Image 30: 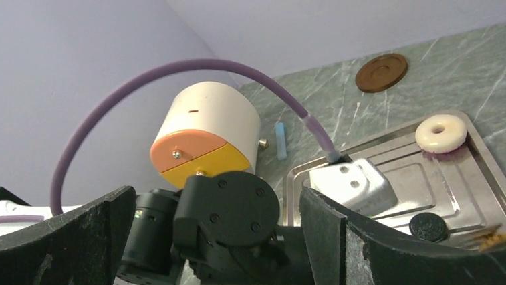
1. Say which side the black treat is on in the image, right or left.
Right
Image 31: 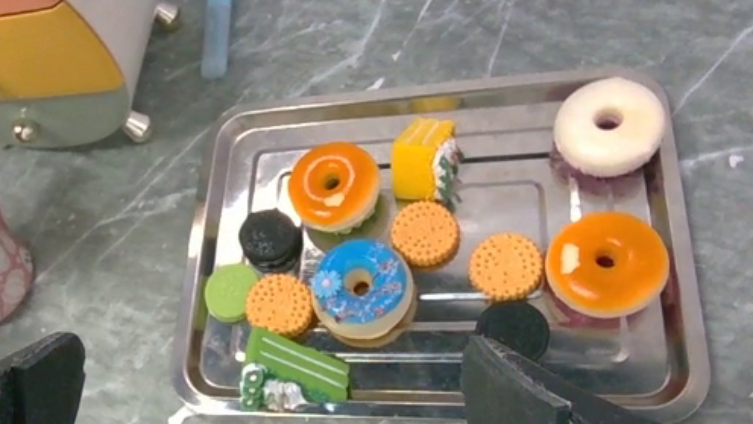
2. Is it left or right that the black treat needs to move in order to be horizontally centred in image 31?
Left
